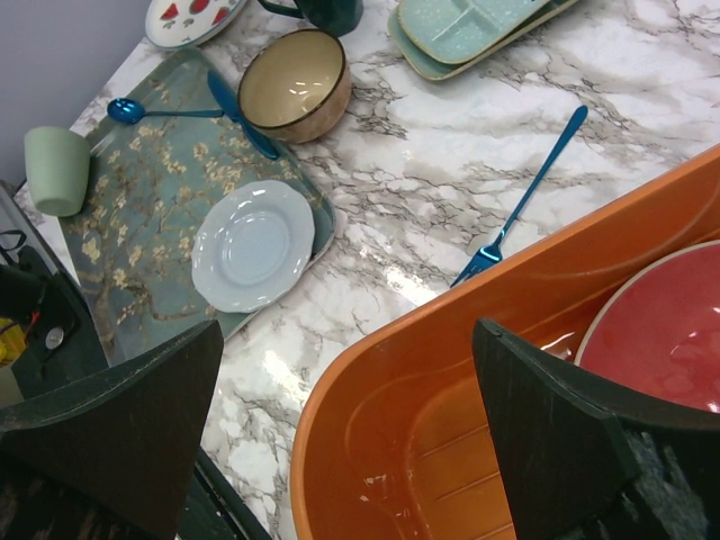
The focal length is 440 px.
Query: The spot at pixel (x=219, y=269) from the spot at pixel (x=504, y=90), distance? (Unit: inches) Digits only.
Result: 13.7
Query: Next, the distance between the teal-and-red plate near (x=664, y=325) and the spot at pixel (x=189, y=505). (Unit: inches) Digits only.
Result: 16.7
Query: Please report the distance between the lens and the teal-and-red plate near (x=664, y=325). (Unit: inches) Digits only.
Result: 10.8
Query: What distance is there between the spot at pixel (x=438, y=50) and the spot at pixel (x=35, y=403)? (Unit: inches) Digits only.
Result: 18.8
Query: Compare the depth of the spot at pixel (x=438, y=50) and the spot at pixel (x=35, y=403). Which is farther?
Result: spot at pixel (x=438, y=50)
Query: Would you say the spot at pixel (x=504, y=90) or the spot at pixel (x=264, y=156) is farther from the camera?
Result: spot at pixel (x=264, y=156)
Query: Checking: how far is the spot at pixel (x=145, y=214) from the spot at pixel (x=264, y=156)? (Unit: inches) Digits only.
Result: 7.1
